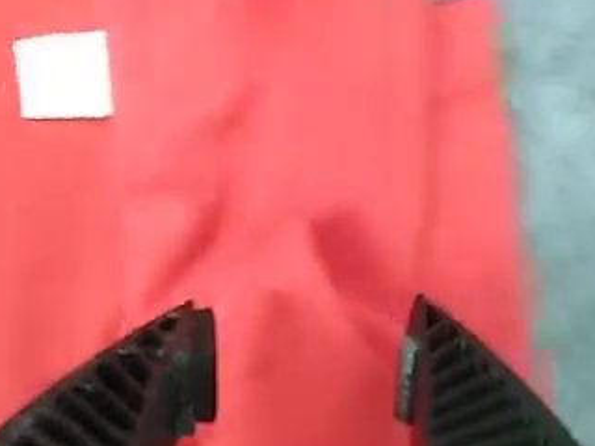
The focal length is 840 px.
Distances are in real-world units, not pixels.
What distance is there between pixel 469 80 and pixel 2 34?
0.09 metres

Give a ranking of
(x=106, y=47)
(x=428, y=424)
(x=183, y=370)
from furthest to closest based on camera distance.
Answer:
1. (x=106, y=47)
2. (x=183, y=370)
3. (x=428, y=424)

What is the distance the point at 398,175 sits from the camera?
0.16m

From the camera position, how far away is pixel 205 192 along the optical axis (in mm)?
159

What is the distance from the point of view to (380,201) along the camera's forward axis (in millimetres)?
158

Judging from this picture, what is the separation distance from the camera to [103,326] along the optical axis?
16.4 centimetres

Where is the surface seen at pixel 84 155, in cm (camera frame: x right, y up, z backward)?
(-4.1, 1.3, -16.1)

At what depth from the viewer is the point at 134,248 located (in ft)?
0.53

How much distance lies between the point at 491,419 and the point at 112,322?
0.08 m

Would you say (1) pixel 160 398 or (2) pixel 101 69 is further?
(2) pixel 101 69

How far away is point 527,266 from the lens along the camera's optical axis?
178mm

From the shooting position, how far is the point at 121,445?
0.339ft

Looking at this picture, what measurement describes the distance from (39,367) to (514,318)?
0.10 meters

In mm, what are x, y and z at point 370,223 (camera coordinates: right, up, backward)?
(14, 0, -158)

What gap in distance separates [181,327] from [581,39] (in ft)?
0.31

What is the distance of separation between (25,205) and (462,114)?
87 millimetres

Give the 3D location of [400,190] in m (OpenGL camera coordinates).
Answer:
(0.019, 0.006, -0.158)

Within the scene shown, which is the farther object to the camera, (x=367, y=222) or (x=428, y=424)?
(x=367, y=222)

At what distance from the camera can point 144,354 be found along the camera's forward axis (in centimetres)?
12.3

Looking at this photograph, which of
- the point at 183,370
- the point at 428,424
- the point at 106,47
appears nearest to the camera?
the point at 428,424

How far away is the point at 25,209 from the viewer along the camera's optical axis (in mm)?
163
